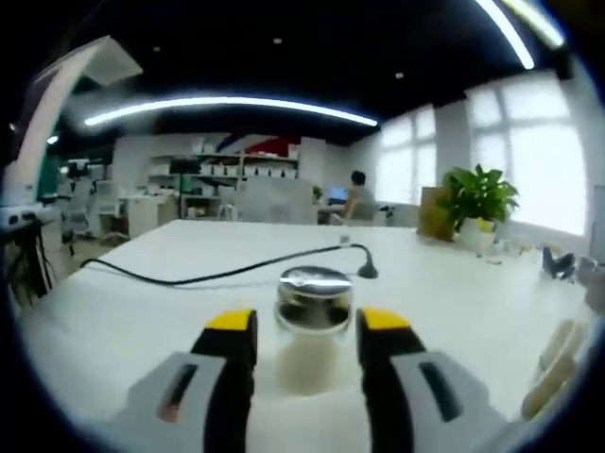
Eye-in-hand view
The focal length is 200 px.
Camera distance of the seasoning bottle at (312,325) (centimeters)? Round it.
9 cm.
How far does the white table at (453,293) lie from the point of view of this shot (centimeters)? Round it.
26 cm.
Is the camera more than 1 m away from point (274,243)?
No.
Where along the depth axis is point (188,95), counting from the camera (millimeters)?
2513 mm.
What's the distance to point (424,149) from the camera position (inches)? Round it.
104 in.
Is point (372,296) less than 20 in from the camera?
Yes.
